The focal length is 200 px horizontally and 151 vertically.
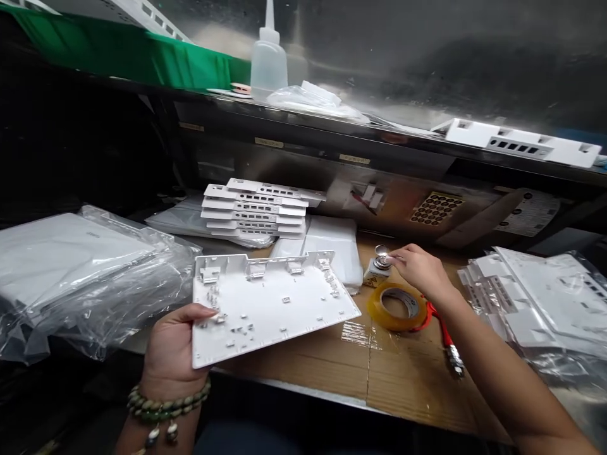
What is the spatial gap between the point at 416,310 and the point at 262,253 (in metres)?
0.401

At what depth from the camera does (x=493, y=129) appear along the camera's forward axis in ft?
0.870

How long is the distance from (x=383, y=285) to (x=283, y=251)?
25.7 cm

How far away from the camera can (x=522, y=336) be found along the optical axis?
273mm

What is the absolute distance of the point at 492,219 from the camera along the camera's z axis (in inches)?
19.21

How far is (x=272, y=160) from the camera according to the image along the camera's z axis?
0.696 meters

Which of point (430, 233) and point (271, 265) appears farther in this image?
point (430, 233)

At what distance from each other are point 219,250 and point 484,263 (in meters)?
0.649

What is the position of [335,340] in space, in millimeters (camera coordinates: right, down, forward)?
(61, 281, 363)

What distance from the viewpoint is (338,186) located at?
629mm

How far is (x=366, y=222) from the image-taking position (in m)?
0.626

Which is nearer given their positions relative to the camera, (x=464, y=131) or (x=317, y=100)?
(x=464, y=131)

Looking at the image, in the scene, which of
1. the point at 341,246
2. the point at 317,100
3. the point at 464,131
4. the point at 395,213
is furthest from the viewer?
the point at 395,213

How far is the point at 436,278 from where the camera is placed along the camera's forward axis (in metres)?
0.290

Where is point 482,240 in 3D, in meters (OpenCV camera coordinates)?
(0.563, 0.054, 0.545)

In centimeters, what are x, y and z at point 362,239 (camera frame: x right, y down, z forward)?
(20.9, 5.5, 67.8)

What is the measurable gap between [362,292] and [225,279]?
0.999ft

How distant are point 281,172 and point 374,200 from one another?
0.333m

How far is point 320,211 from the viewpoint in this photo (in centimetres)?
63.8

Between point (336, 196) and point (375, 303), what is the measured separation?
406mm

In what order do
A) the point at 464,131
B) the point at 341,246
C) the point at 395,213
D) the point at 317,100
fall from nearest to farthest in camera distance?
the point at 464,131 → the point at 317,100 → the point at 341,246 → the point at 395,213

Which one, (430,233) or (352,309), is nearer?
(352,309)

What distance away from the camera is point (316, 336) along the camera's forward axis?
367 mm
